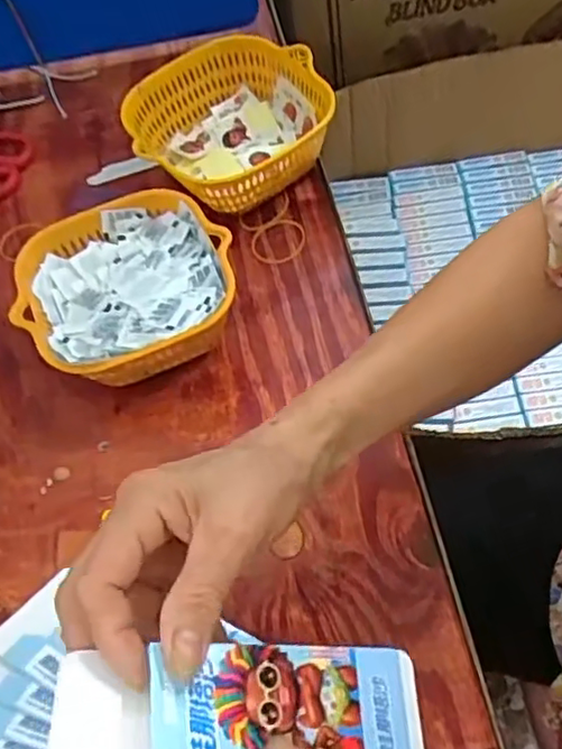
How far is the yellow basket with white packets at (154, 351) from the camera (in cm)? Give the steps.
Edge pixels: (13, 283), (235, 283)
Real span ≈ 16.1 cm
Span in the image = 235 − 13 = 222 px
Focal length ≈ 670 px
Depth = focal length × real span / span in the image = 670 × 16.1 / 222 = 48.6 cm
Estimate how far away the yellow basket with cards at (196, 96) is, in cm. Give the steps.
Edge pixels: (135, 154), (311, 52)
Real span ≈ 16.8 cm
Span in the image = √((311 − 135)² + (154 − 52)²) = 203 px
Depth = focal length × real span / span in the image = 670 × 16.8 / 203 = 55.4 cm
